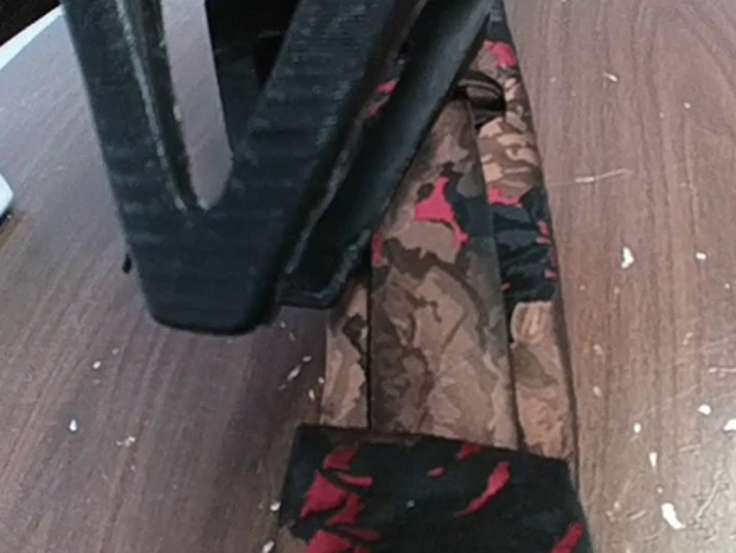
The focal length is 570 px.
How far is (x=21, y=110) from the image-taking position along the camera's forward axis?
0.375 metres

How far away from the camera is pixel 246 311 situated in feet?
0.220

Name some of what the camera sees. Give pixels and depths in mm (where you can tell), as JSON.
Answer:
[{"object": "brown-and-red tie", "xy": [457, 322]}, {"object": "tabletop", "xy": [726, 120], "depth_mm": 159}]

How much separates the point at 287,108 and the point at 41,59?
1.766 ft

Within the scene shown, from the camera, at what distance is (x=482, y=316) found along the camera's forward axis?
0.403ft

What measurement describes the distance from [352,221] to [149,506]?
0.090 meters

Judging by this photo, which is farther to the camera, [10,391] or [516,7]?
[516,7]

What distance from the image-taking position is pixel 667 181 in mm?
150

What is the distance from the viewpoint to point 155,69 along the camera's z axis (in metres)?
0.065

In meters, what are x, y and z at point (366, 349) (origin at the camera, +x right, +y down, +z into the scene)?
(0.000, 0.017, 0.129)

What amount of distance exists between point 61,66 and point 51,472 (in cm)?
39.1

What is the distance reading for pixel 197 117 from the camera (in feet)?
0.837

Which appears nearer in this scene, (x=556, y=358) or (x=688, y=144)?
(x=556, y=358)

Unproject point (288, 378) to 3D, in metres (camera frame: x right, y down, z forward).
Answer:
(-0.021, 0.026, 0.144)

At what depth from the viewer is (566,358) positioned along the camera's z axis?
0.123m

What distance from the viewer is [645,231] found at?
5.54 inches

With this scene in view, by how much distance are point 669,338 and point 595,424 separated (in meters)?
0.029

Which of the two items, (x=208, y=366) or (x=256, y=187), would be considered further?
(x=208, y=366)
